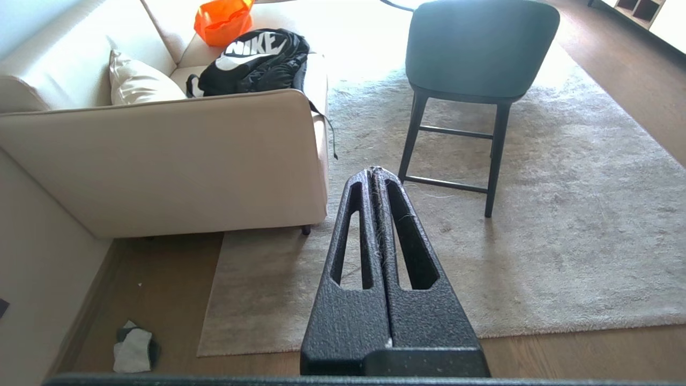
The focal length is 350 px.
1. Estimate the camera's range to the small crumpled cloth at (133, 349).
1074 mm.
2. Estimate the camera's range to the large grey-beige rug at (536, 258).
1226 mm.
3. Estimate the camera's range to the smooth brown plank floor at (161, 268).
1313 mm.
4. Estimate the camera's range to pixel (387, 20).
2628 mm.
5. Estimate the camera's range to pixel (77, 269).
1155 mm.
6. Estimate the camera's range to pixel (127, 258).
1357 mm.
